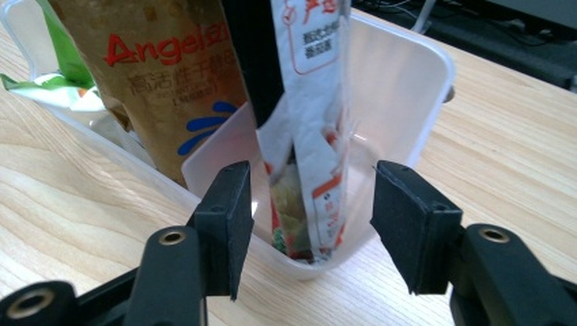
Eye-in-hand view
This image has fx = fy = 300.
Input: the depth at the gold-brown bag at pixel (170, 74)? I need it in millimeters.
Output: I'd estimate 138 millimeters.
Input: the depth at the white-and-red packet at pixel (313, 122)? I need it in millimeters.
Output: I'd estimate 97 millimeters.
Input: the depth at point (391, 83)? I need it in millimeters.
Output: I'd estimate 189 millimeters.
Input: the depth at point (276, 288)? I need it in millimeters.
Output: I'd estimate 176 millimeters.
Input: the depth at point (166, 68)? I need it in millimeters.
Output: I'd estimate 135 millimeters.
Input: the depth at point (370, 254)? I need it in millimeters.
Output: I'd estimate 192 millimeters.
